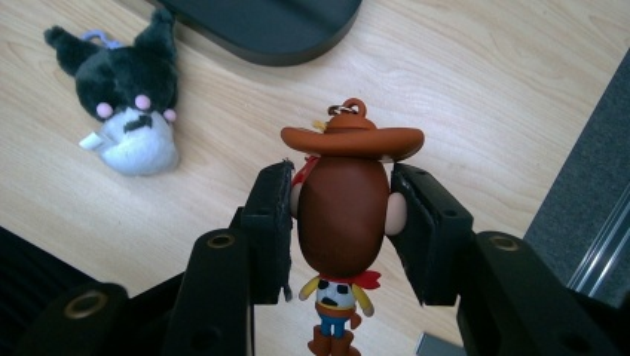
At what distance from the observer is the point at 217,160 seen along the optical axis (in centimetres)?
28.0

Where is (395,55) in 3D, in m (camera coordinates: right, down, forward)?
(0.073, -0.110, 0.285)

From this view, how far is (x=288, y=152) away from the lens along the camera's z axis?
282mm

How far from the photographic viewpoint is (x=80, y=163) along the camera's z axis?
277mm

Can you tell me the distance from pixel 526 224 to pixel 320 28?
0.25 m

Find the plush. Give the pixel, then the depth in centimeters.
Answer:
(134, 95), 23.5 centimeters

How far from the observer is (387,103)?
0.28m

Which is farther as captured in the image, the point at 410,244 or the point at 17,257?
the point at 17,257

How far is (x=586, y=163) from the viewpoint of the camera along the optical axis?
37.59 inches

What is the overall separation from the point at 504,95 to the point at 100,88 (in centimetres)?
33.0

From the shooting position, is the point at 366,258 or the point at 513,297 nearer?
the point at 513,297

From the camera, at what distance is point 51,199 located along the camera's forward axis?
276 mm

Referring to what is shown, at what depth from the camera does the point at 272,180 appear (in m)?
0.09

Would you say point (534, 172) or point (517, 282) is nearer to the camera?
point (517, 282)

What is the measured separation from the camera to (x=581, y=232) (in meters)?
0.96

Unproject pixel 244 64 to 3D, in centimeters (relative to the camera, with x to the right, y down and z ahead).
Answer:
(-6.1, -10.0, 28.2)

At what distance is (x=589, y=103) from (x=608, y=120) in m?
0.92

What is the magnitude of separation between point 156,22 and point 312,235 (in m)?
0.25
